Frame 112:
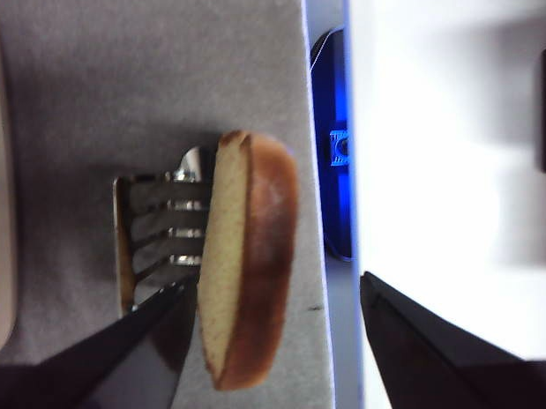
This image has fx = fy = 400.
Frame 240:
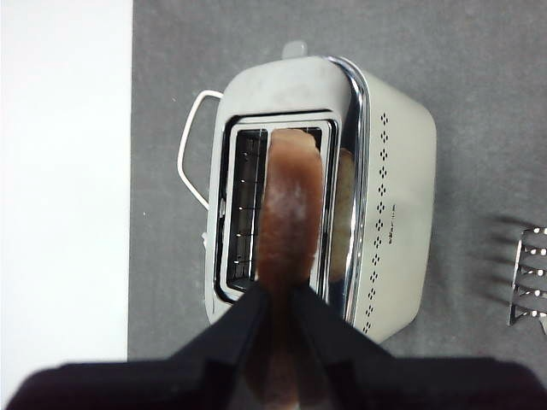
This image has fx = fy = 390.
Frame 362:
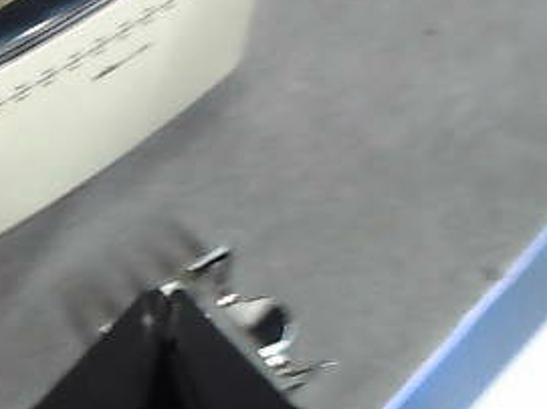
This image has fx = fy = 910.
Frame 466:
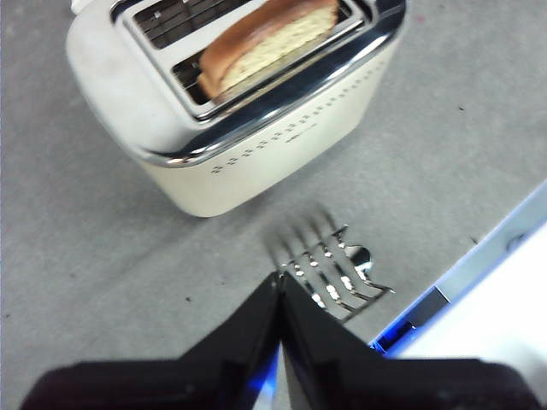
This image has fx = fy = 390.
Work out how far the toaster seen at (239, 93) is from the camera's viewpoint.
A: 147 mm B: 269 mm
B
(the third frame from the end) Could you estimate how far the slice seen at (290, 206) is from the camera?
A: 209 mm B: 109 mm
B
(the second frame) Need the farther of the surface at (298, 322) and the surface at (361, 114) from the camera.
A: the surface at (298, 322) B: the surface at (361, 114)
B
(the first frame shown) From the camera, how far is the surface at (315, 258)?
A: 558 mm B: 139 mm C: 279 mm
C
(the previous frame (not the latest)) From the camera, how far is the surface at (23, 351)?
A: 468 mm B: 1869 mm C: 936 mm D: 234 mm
A
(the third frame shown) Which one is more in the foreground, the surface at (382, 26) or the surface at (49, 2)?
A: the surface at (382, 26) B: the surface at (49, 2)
B
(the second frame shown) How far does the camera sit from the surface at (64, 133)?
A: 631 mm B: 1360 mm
A
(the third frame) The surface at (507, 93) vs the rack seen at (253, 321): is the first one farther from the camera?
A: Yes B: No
A
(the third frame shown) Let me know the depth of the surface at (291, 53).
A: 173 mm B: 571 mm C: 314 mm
B
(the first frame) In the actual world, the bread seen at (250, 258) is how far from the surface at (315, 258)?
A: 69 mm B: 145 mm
B
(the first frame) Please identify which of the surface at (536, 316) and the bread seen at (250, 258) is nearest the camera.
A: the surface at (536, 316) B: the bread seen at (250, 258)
B
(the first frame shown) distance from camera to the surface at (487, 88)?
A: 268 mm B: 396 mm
A
